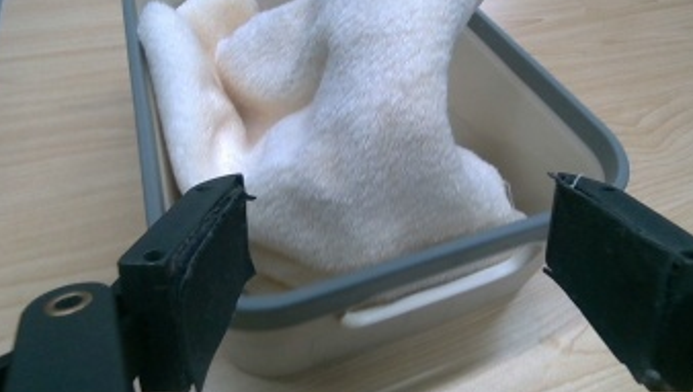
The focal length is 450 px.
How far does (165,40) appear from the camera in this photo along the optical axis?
213 mm

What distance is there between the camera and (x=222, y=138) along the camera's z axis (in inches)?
7.97

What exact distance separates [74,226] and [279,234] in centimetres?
15.3

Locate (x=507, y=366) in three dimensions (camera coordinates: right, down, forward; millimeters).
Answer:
(78, 83, 219)

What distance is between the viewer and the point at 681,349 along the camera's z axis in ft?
0.231

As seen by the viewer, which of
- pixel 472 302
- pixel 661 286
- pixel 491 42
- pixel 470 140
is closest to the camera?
pixel 661 286

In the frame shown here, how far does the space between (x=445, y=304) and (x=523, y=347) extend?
0.209ft

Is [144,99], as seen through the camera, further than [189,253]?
Yes

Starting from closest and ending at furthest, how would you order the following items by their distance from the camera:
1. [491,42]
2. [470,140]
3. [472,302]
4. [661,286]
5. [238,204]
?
[661,286] < [238,204] < [472,302] < [491,42] < [470,140]

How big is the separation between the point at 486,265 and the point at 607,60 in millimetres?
326

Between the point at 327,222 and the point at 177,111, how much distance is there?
0.088 meters

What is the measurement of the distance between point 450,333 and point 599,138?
4.64 inches

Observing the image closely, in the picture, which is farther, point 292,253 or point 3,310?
point 3,310

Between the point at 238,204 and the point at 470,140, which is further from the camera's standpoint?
the point at 470,140

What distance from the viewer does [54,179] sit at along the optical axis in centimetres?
26.9

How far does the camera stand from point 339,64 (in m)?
0.158

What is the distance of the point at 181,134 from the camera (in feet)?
0.615

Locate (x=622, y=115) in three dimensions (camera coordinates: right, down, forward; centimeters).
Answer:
(22.3, -6.5, 35.2)

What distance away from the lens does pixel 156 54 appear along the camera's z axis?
0.210 meters

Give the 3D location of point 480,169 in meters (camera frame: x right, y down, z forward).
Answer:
(0.053, -0.011, 0.174)

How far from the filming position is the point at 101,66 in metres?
0.343

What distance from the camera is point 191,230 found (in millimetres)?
75

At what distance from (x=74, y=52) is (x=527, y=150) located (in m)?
0.347
